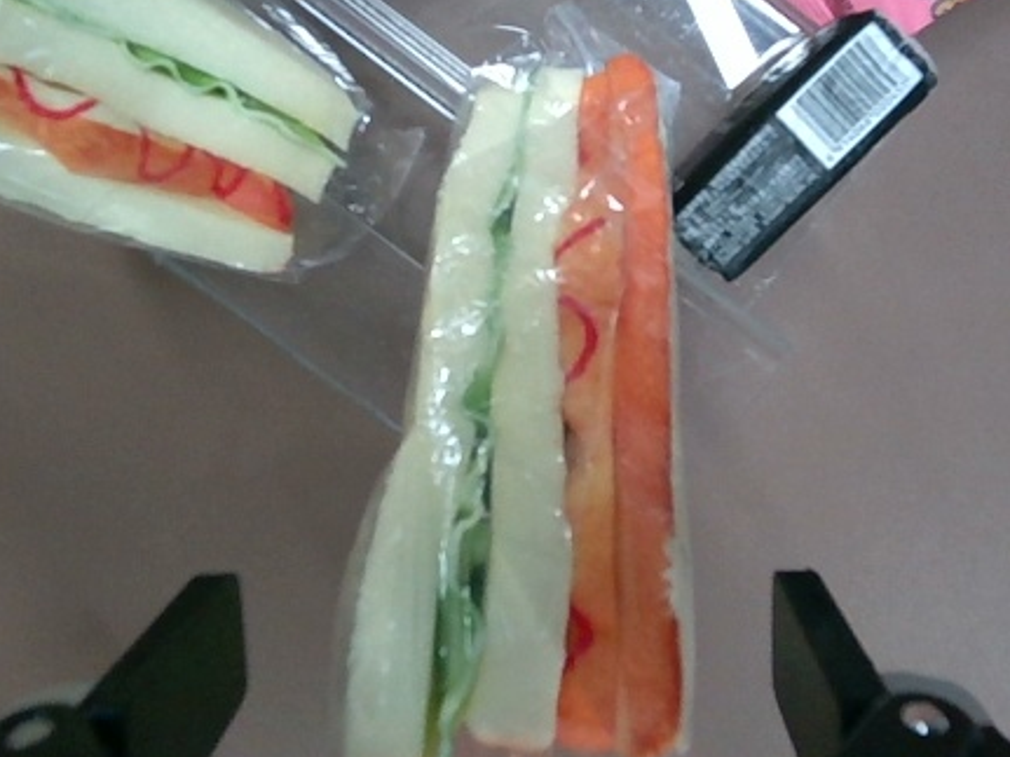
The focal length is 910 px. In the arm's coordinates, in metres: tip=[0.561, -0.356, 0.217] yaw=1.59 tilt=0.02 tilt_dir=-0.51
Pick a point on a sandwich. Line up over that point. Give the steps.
Sandwich: at (528, 446)
Going straight down, the gripper lands at: (516, 580)
Offset right in the picture: about 0.003 m
Offset up in the picture: about 0.024 m
Picture right, in the arm's axes = (cos(yaw), sin(yaw)) = (cos(1.59), sin(1.59)) = (-0.019, 1.000)
Picture up, in the arm's axes = (-sin(yaw), cos(yaw)) = (-1.000, -0.019)
Move = offset right * picture right + offset up * picture up = 0.003 * (-0.019, 1.000) + 0.024 * (-1.000, -0.019) = (-0.024, 0.003) m
Goal = tip + move = (0.561, -0.356) + (-0.024, 0.003) = (0.537, -0.353) m
Length of the move = sqrt((-0.024)^2 + 0.003^2) = 0.024 m
Already lined up (within 0.02 m)? 0.024 >= 0.02, so no
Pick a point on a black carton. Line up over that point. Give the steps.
Black carton: at (802, 144)
Going straight down, the gripper lands at: (516, 580)
Offset right in the picture: about 0.067 m
Offset up in the picture: about 0.073 m
Picture right, in the arm's axes = (cos(yaw), sin(yaw)) = (cos(1.59), sin(1.59)) = (-0.019, 1.000)
Picture up, in the arm's axes = (-sin(yaw), cos(yaw)) = (-1.000, -0.019)
Move = offset right * picture right + offset up * picture up = 0.067 * (-0.019, 1.000) + 0.073 * (-1.000, -0.019) = (-0.074, 0.066) m
Goal = tip + move = (0.561, -0.356) + (-0.074, 0.066) = (0.487, -0.290) m
Length of the move = sqrt((-0.074)^2 + 0.066^2) = 0.099 m
Already lined up (within 0.02 m)? 0.099 >= 0.02, so no
